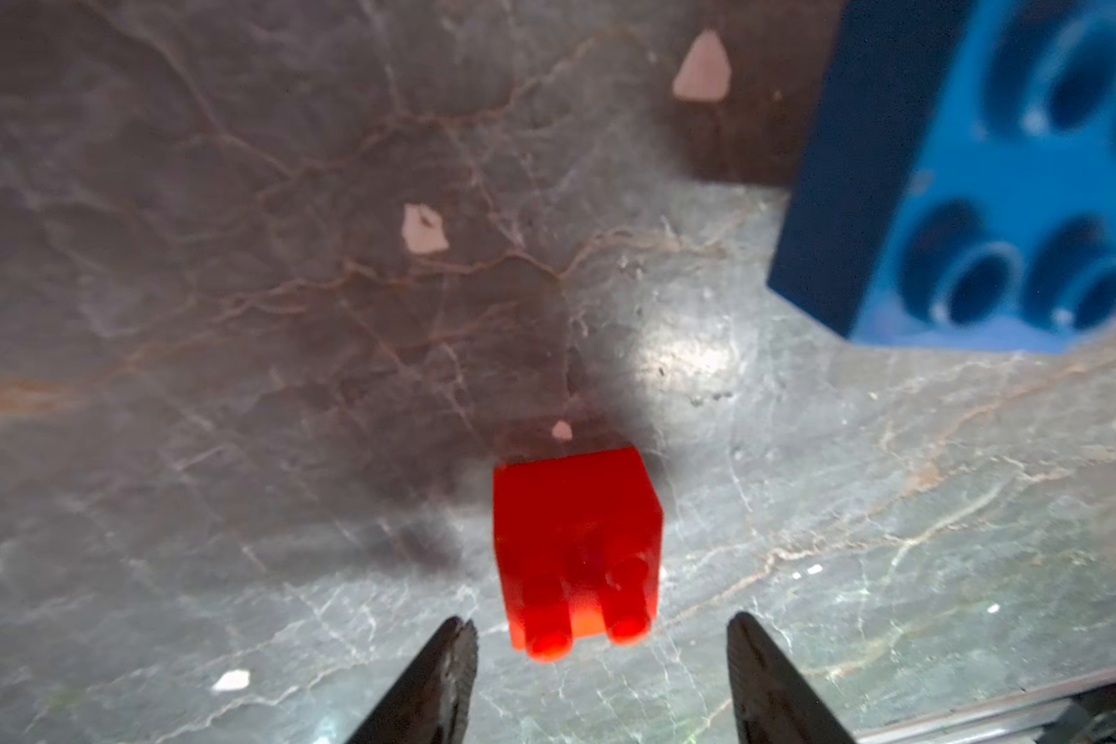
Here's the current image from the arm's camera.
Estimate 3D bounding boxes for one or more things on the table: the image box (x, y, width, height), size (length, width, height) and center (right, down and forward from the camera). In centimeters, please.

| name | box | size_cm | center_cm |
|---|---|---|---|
| red toy brick | [494, 448, 169, 214] | [3.0, 2.8, 2.4] | [0.4, 3.3, 9.0] |

